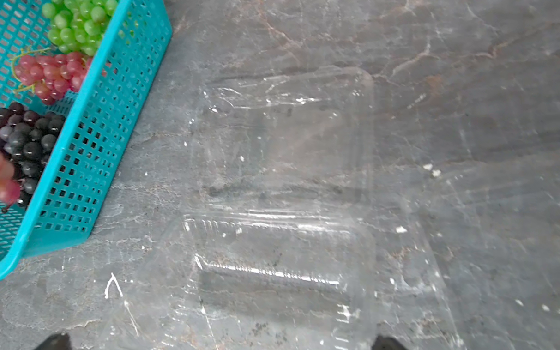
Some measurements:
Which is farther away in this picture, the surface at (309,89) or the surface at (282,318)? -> The surface at (309,89)
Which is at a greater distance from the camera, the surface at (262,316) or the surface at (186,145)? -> The surface at (186,145)
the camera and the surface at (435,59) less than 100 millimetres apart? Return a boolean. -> False
